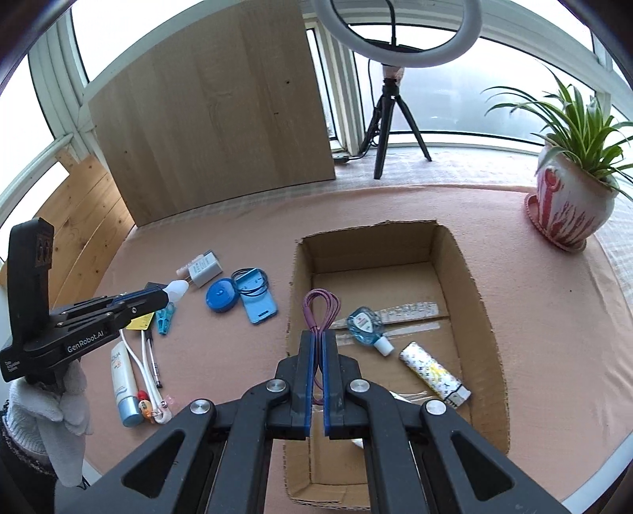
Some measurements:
[request] Need the farther of the blue bottle seen at (366, 324) and the patterned tube seen at (433, 374) from the camera.
[reply] The blue bottle
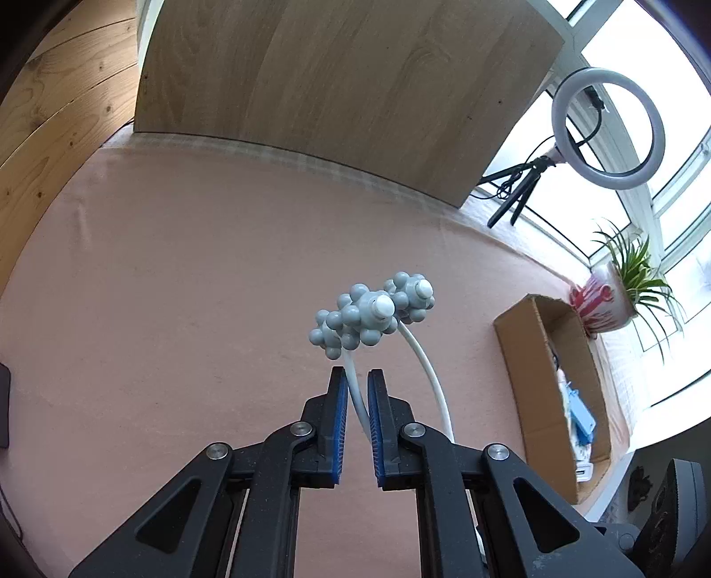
[request] Need the farther of the pink mat seen at (177, 275) and the point at (394, 264) from the camera.
[reply] The point at (394, 264)
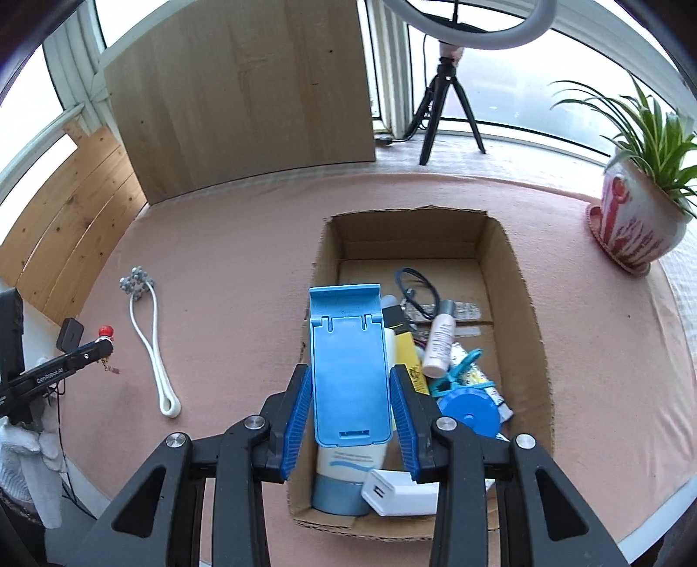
[request] Need the farther of the small bottle seen at (441, 340) and the blue phone stand seen at (349, 366) from the camera.
[reply] The small bottle
